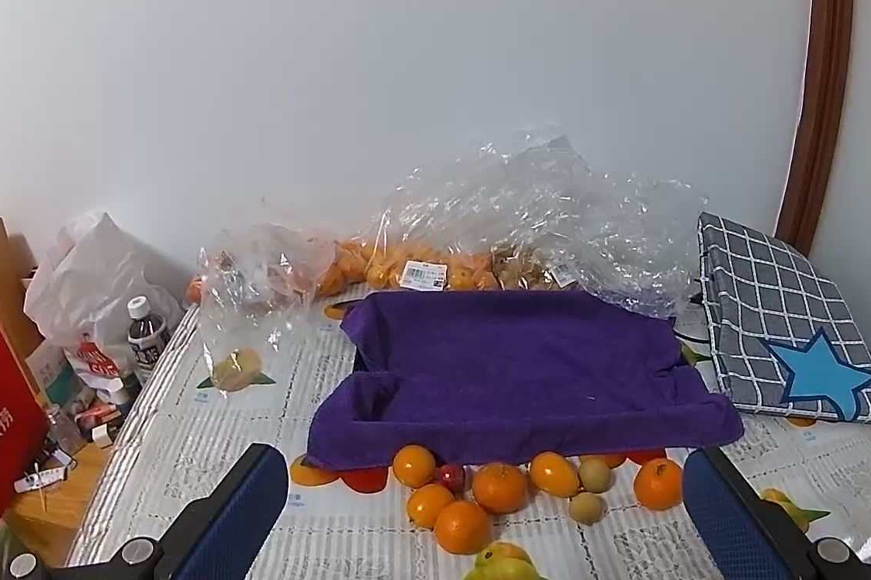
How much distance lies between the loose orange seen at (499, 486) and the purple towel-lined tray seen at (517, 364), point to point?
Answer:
around 0.176 m
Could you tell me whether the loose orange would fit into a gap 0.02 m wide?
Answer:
no
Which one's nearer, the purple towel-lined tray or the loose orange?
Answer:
the loose orange
